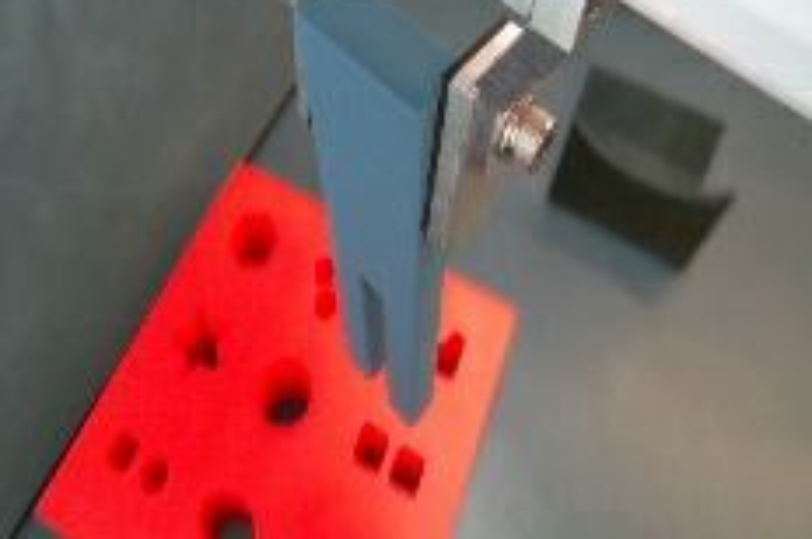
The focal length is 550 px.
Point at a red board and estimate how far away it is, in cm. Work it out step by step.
Position in the image: (239, 474)
Opposite edges: (123, 362), (451, 536)
Apparent span = sqrt((451 - 123)^2 + (536 - 362)^2) = 371 px
Real span: about 22.6 cm
Depth = focal length * real span / apparent span = 550 * 22.6 / 371 = 33.5 cm
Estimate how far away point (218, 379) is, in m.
0.36
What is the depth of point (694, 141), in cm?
47.7
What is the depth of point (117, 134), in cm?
41.1
